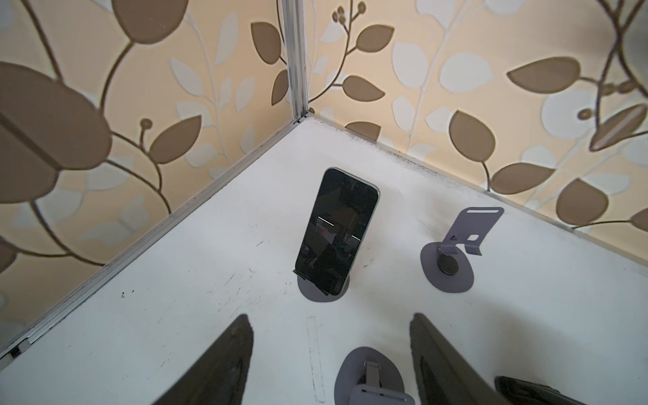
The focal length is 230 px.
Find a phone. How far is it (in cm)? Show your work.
Position in the image: (347, 197)
Edges: (313, 283), (355, 176)
Size in the image = √((355 − 313)² + (283 − 176)²) = 115 px
Real size ≈ 14.4 cm
Depth = focal length × real size ÷ size in the image = 230 × 14.4 ÷ 115 = 28.8 cm
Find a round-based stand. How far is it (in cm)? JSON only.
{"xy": [446, 269], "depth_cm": 37.1}
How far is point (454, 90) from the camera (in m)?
0.426
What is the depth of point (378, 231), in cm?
41.5
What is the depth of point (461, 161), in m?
0.501
